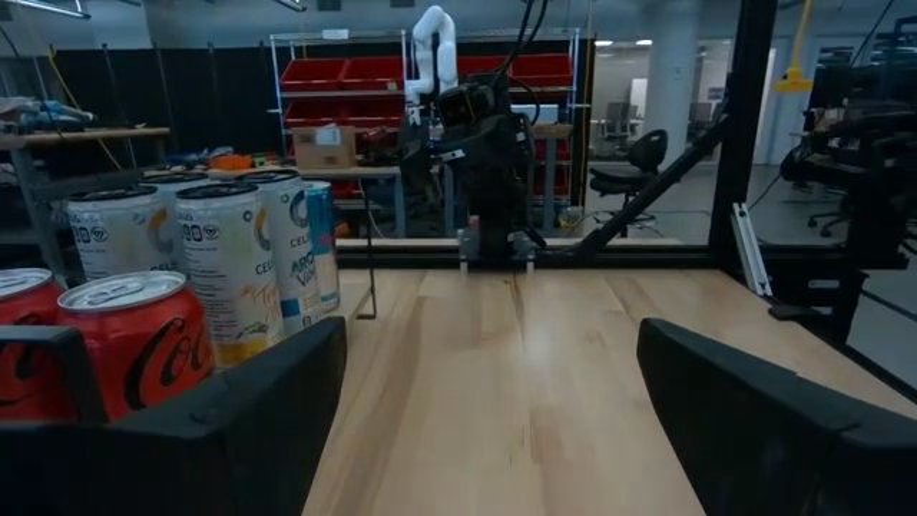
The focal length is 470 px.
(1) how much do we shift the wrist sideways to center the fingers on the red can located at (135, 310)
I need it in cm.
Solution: Something like 16.3 centimetres left.
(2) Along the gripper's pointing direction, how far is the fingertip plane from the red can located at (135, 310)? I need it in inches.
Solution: 3.8 inches forward.
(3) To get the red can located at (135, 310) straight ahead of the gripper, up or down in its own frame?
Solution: The gripper should go down.
